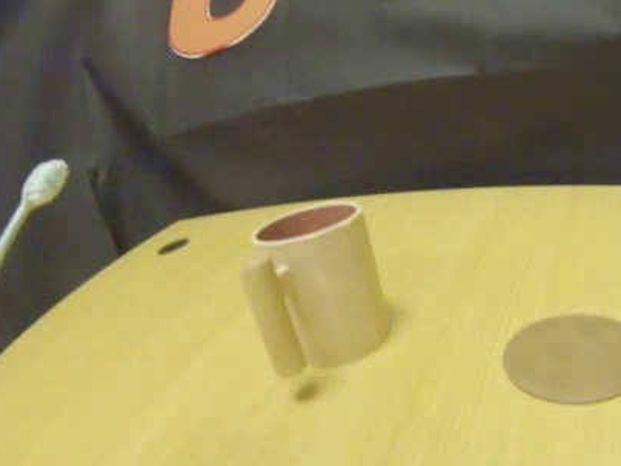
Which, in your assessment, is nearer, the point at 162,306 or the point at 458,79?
the point at 162,306

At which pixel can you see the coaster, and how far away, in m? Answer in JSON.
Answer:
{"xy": [575, 359], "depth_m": 0.227}

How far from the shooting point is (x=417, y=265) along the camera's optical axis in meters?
0.417

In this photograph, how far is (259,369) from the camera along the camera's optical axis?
33.5 centimetres

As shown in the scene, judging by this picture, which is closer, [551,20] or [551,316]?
[551,316]

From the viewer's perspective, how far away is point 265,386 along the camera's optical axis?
312mm

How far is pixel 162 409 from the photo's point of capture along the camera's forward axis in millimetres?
334

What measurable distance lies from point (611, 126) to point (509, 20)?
213 millimetres

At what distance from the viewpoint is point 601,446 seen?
0.165 meters

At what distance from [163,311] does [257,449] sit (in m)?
0.302

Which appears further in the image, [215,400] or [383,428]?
[215,400]

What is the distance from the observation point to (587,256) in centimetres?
34.8

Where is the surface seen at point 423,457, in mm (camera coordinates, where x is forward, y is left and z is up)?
(202, -46, -117)

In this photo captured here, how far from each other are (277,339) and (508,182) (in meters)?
0.497

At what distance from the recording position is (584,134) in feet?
1.814

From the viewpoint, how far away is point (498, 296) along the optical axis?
0.325 m

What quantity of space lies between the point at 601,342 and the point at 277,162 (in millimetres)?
675

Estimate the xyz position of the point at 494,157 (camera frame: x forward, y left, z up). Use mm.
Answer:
(641, -241, 122)
